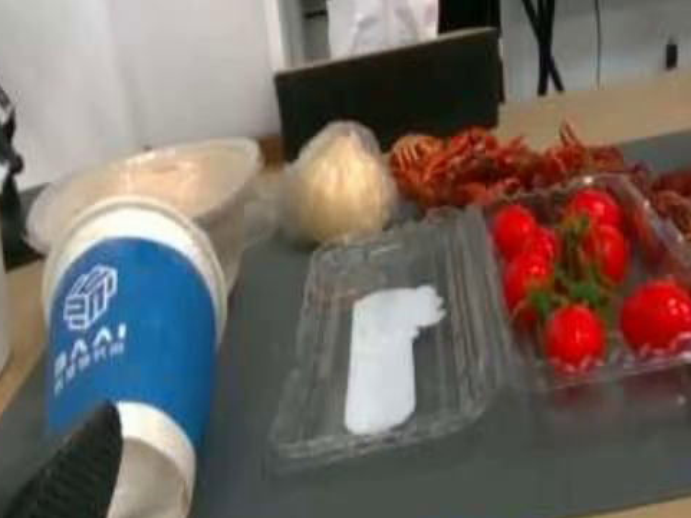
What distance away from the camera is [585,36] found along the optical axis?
2.826 metres

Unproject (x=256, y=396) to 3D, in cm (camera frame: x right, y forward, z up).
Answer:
(-4.7, 36.5, -5.5)

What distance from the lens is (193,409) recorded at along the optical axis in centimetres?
29.3

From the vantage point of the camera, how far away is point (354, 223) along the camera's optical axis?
513 millimetres

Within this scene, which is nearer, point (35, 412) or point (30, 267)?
point (35, 412)

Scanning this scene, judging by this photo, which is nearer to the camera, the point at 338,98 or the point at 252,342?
the point at 252,342

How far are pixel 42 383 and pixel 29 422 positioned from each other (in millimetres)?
39

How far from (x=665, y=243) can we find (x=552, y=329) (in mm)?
86

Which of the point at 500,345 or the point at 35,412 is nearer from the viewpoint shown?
the point at 500,345

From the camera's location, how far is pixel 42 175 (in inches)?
33.48

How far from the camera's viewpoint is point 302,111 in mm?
721

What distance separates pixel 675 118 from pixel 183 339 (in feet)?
1.710

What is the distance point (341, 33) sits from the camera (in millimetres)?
770

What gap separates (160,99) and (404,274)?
1.479ft

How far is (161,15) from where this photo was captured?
0.763 meters

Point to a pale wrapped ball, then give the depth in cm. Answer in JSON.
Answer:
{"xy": [338, 187], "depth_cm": 51.2}

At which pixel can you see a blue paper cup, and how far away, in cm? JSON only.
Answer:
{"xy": [132, 360], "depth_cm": 28.4}

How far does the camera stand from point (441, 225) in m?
0.467

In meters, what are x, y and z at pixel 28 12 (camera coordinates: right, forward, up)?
(-0.358, 0.806, 0.207)
